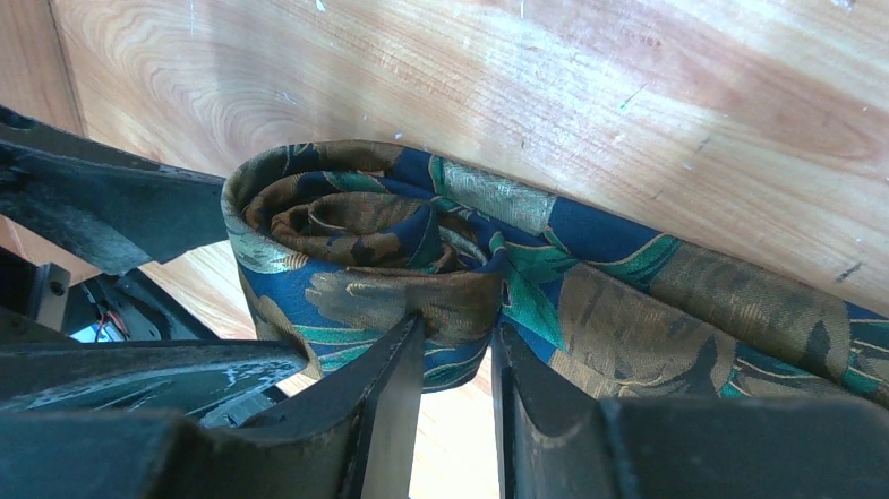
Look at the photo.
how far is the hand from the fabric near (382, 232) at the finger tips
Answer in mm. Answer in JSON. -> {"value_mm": 37}
